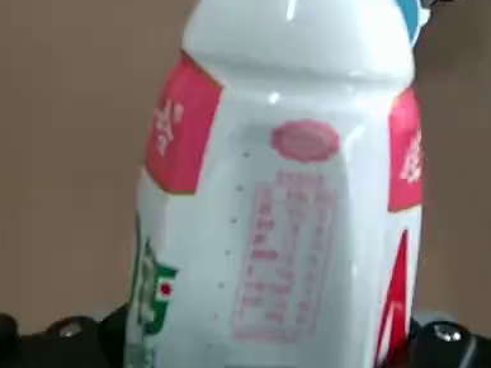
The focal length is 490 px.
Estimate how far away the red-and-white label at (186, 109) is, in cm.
8.7
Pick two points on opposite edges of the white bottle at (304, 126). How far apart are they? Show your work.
Real span ≈ 5.1 cm
Endpoints: (155, 114), (419, 136)
Span in pixels = √((419 - 155)² + (136 - 114)²) = 265 px
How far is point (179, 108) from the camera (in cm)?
8.7
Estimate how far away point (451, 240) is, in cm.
26.7
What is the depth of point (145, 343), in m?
0.09
